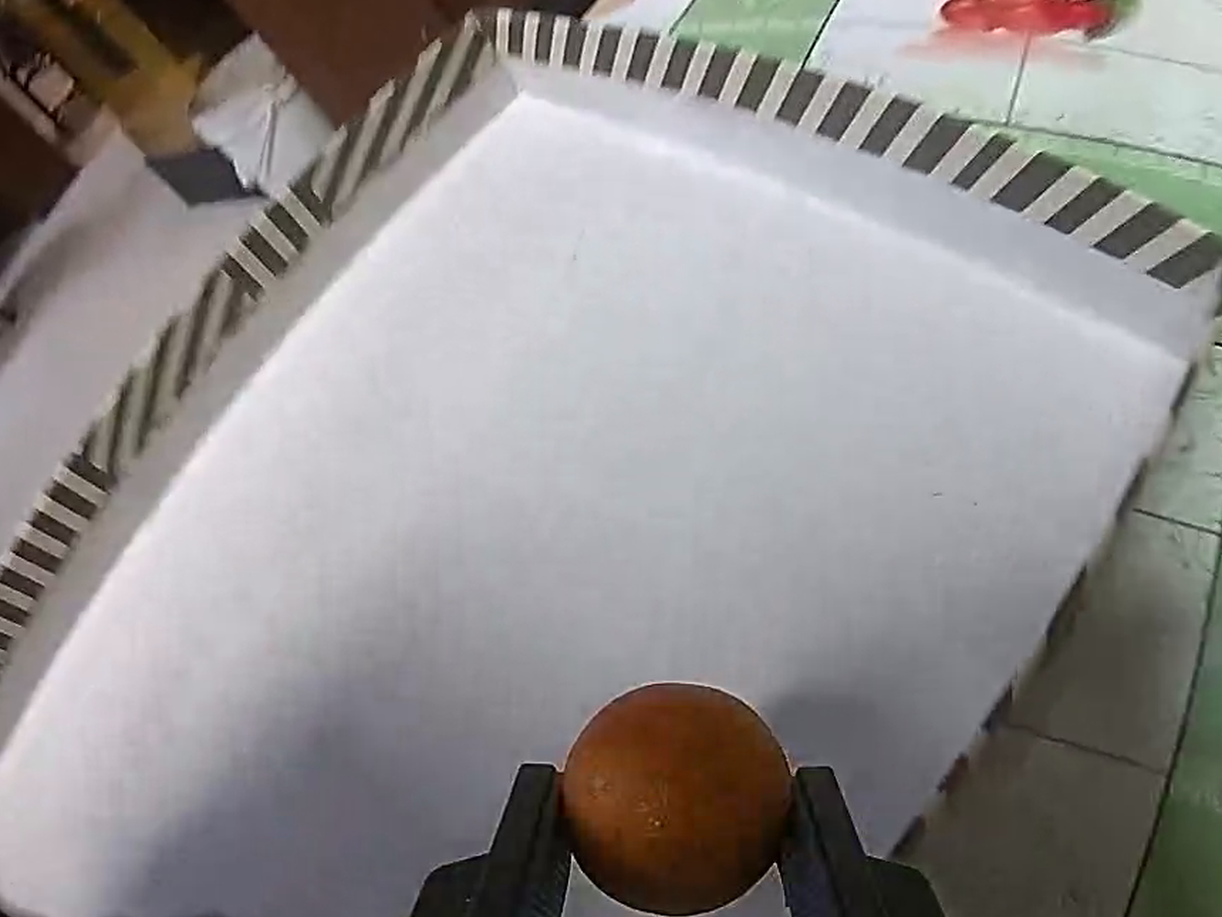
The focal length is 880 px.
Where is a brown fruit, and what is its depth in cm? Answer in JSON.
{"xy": [674, 784], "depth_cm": 10.5}
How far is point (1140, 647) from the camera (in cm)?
14.6
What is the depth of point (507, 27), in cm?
22.1
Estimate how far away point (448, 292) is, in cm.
22.9
